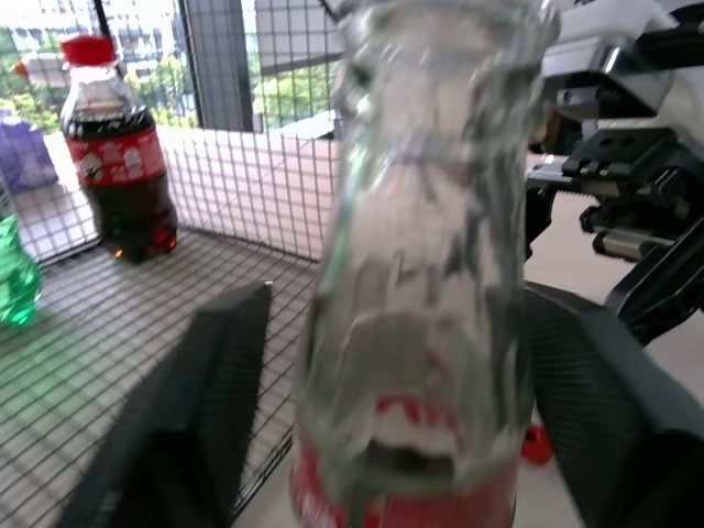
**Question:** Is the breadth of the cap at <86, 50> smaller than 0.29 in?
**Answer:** no

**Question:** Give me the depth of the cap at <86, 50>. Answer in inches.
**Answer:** 10.9 in

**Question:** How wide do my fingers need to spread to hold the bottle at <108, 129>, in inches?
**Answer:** 2.3 in

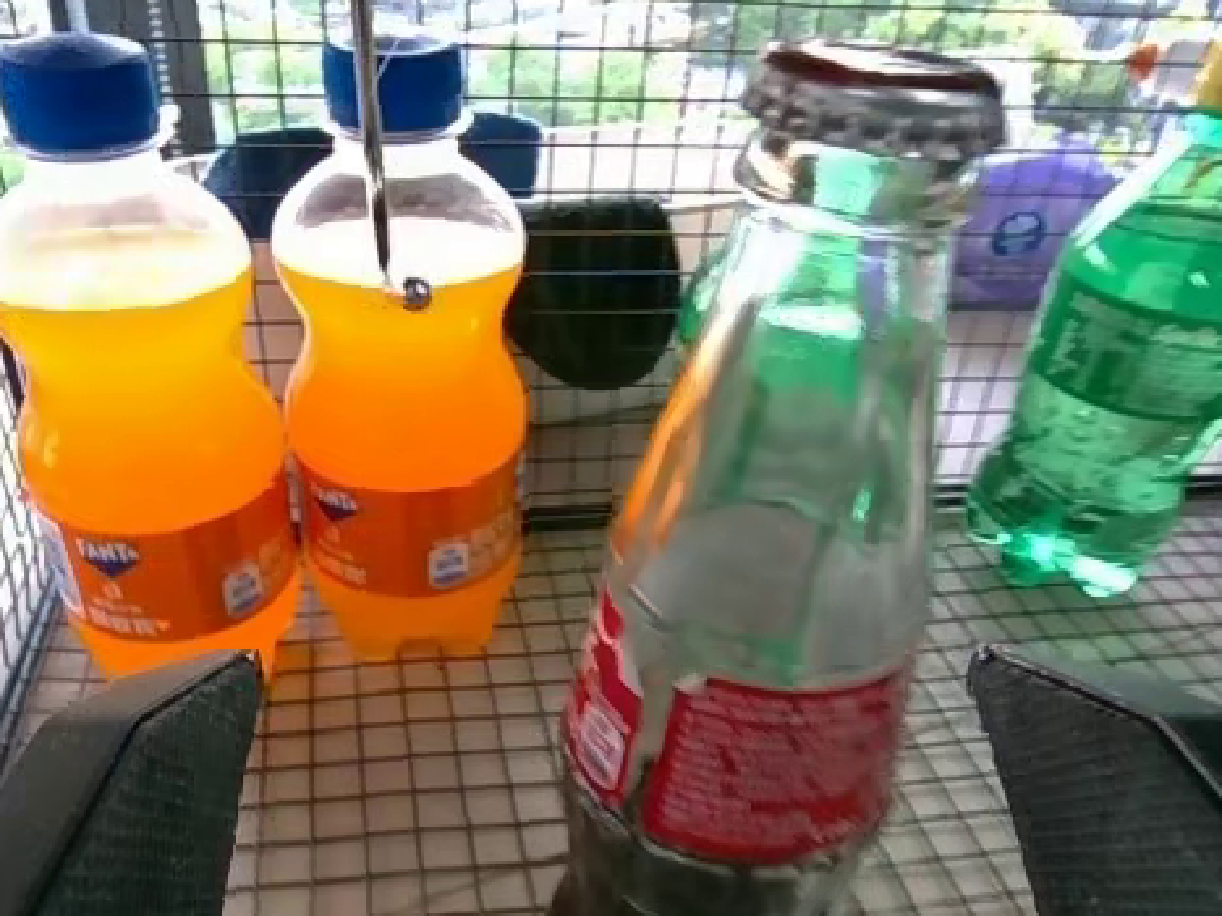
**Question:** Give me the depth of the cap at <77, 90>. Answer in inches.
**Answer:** 8.1 in

